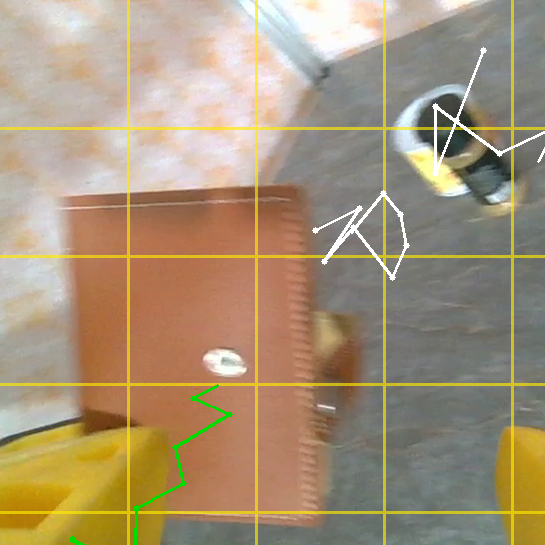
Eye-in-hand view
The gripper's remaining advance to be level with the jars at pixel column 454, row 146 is 295 mm.
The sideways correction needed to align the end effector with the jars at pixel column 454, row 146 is 85 mm to the right.
